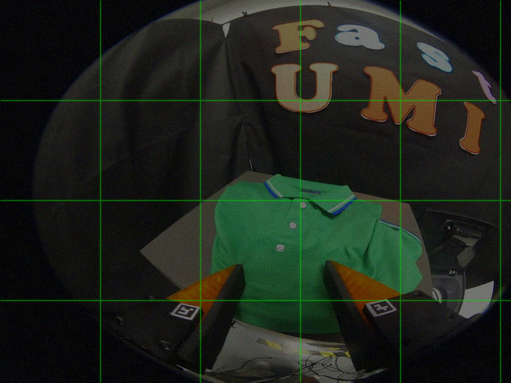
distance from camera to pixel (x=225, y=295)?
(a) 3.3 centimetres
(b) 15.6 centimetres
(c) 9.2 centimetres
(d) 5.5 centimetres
(c) 9.2 centimetres
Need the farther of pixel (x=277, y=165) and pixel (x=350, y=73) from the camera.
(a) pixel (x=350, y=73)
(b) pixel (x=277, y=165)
(b) pixel (x=277, y=165)
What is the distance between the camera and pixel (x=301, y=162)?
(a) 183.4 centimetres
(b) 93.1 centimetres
(b) 93.1 centimetres
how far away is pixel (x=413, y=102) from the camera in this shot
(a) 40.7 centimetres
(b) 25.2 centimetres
(a) 40.7 centimetres
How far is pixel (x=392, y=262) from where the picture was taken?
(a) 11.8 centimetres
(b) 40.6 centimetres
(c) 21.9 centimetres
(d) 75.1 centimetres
(a) 11.8 centimetres
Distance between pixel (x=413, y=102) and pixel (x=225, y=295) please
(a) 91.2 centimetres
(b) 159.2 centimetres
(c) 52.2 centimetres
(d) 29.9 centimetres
(a) 91.2 centimetres
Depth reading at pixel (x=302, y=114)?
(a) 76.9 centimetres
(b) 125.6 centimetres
(a) 76.9 centimetres
